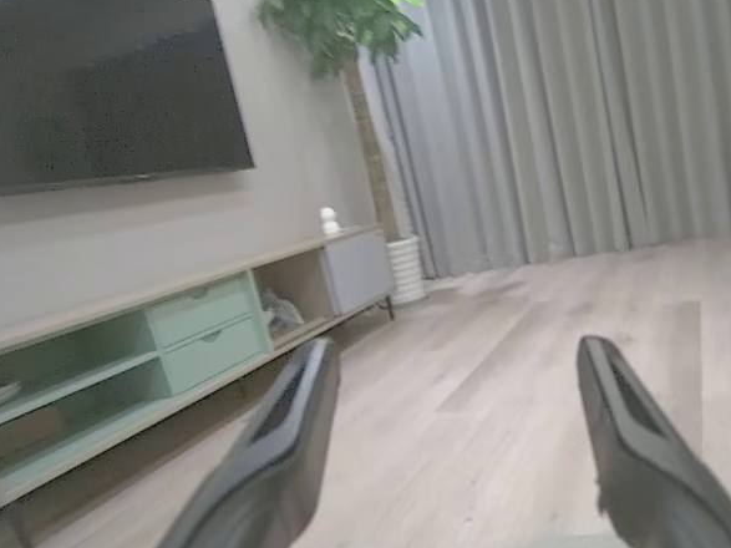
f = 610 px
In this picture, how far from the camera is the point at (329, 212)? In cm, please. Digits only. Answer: 304.7
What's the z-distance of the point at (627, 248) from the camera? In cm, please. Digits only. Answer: 340.7
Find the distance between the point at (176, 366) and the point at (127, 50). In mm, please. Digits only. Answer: 1136
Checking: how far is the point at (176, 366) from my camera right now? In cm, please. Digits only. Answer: 194.1
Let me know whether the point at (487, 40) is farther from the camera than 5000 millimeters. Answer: no
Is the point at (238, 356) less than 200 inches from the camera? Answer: yes
